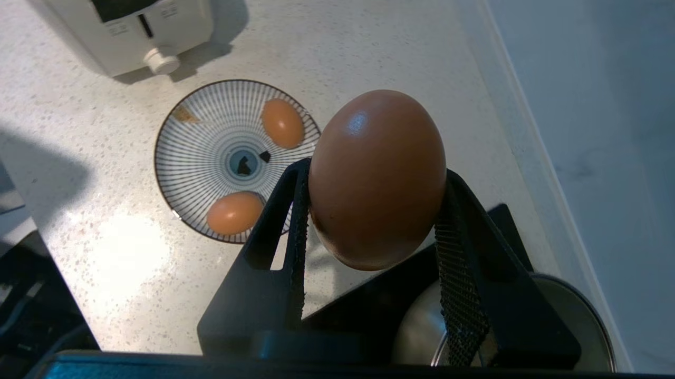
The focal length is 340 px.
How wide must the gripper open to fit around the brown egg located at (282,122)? 3.9 cm
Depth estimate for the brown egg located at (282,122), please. 35.8 cm
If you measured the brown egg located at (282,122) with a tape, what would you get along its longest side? 5.6 cm
